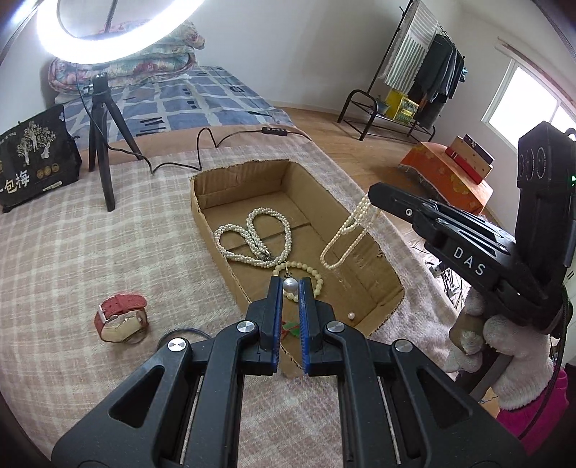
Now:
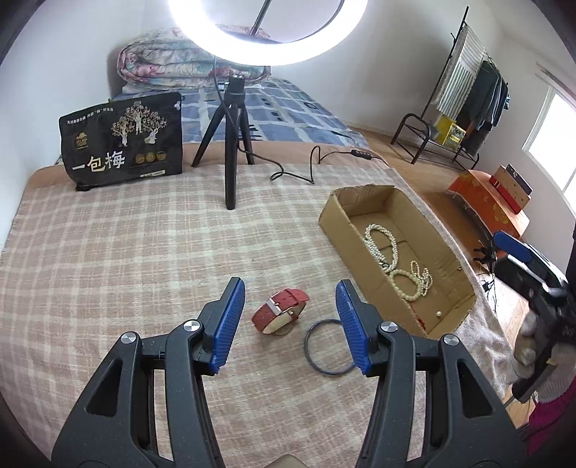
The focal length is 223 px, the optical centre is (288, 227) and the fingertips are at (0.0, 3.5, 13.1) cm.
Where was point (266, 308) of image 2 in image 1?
[98, 316]
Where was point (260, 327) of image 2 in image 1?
[100, 335]
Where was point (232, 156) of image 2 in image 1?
[103, 157]
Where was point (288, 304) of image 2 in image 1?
[112, 311]
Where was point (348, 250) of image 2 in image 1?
[208, 243]
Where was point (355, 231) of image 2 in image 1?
[204, 220]
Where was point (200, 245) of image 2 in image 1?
[76, 252]
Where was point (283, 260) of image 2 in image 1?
[144, 261]
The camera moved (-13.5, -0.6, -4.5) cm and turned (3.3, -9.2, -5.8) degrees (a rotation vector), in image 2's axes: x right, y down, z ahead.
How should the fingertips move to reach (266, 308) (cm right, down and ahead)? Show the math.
In image 1: (98, 316)
Lens distortion: too large to triangulate
Depth by eye ≈ 20.0 cm
Right of the camera ≈ -2.1 cm
Down from the camera ≈ 7.7 cm
Offset = (right, down, depth) - fingertips = (-2.1, 7.7, 20.0) - (0.0, 3.5, 13.1) = (-2.1, 4.2, 6.9) cm
Between the fingers? no
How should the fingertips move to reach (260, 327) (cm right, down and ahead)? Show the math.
In image 1: (100, 335)
Lens distortion: too large to triangulate
Depth by eye ≈ 19.8 cm
Right of the camera ≈ -2.7 cm
Down from the camera ≈ 9.6 cm
Offset = (right, down, depth) - fingertips = (-2.7, 9.6, 19.8) - (0.0, 3.5, 13.1) = (-2.7, 6.1, 6.7) cm
Between the fingers? no
